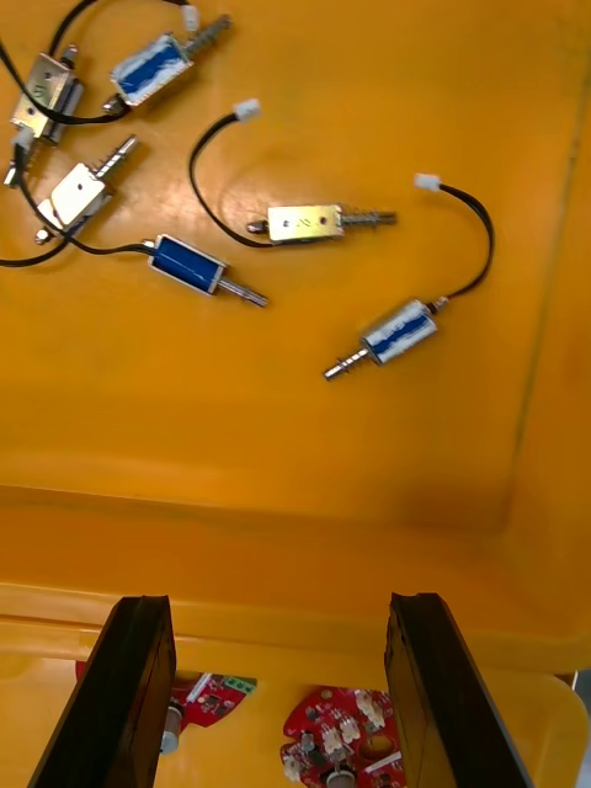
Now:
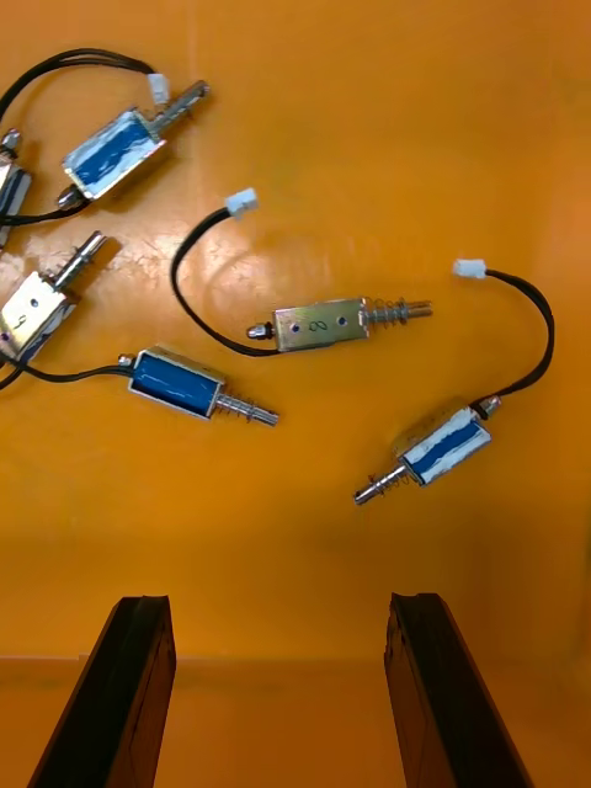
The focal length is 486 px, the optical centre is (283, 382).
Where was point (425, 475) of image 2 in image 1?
[382, 357]
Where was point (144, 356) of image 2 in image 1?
[164, 239]
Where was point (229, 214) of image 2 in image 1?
[236, 119]
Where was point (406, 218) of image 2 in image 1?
[384, 143]
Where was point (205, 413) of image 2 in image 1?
[207, 289]
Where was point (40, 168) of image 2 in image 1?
[91, 80]
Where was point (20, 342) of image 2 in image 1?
[67, 220]
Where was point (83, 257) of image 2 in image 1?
[121, 155]
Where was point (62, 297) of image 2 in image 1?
[102, 186]
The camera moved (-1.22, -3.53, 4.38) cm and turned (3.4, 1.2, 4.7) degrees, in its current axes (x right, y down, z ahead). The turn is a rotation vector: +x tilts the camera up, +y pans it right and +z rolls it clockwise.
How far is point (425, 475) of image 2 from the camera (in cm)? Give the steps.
In image 1: (382, 357)
Lens distortion: small
Without the rotation = (382, 357) rotated by (-3.4, -1.2, -4.7) degrees = (370, 378)
Parallax in y = 378 − 475 = -97 px
Pixels from centre = 378 − 382 = -4 px
Depth = (focal length × move down − pixels from centre × move ahead) / parallax = (486 × (-3.53) − (-4) × 4.38) / (-97) = (-1715.58 − (-17.52)) / (-97) = -1698.06 / (-97) = 17.5 cm
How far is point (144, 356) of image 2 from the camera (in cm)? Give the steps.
In image 1: (164, 239)
Lens distortion: small
Without the rotation = (164, 239) rotated by (-3.4, -1.2, -4.7) degrees = (145, 280)
Parallax in y = 280 − 356 = -76 px
Pixels from centre = 280 − 382 = -102 px
Depth = (focal length × move down − pixels from centre × move ahead) / parallax = (486 × (-3.53) − (-102) × 4.38) / (-76) = (-1715.58 − (-446.76)) / (-76) = -1268.82 / (-76) = 16.7 cm
